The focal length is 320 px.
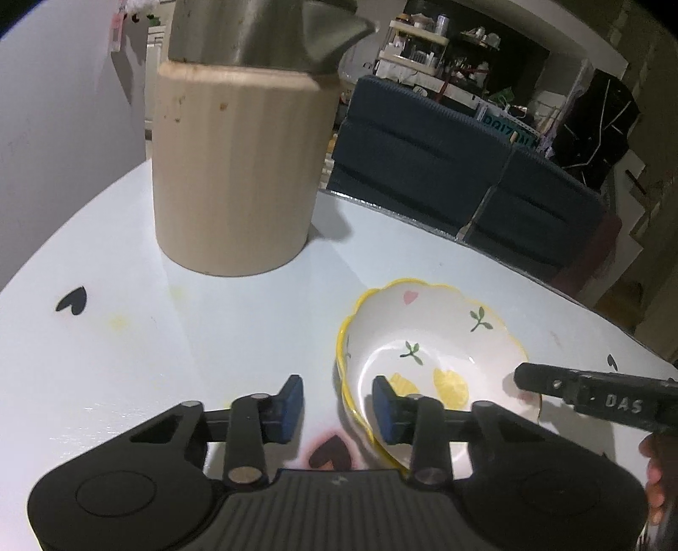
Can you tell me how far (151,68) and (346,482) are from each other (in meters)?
2.41

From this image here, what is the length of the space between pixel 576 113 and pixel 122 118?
1.98 metres

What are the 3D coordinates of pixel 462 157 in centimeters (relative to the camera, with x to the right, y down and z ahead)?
(27.7, -34.1, 61.2)

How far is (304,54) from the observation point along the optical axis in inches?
5.40

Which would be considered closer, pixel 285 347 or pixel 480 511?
pixel 480 511

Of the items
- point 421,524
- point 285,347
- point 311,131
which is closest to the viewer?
point 421,524

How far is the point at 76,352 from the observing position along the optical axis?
0.16 m

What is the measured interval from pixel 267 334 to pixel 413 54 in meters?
1.82

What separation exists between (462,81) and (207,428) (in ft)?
6.30

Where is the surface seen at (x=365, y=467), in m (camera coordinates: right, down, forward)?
(0.017, 0.097, 0.179)

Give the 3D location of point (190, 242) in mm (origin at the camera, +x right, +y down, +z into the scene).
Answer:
(-113, -52, 220)

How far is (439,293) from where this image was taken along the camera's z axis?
0.783 ft

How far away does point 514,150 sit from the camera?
0.58 m

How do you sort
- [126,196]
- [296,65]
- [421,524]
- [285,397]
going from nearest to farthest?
[421,524]
[285,397]
[296,65]
[126,196]

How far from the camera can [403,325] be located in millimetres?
236

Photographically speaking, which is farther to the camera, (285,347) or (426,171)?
(426,171)

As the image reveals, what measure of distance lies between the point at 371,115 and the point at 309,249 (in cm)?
54.0

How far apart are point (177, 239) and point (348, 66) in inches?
83.00

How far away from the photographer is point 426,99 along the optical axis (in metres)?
0.58

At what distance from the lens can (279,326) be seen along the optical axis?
0.752ft

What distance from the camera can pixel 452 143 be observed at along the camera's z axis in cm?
60.2

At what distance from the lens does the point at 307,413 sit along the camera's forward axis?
193mm
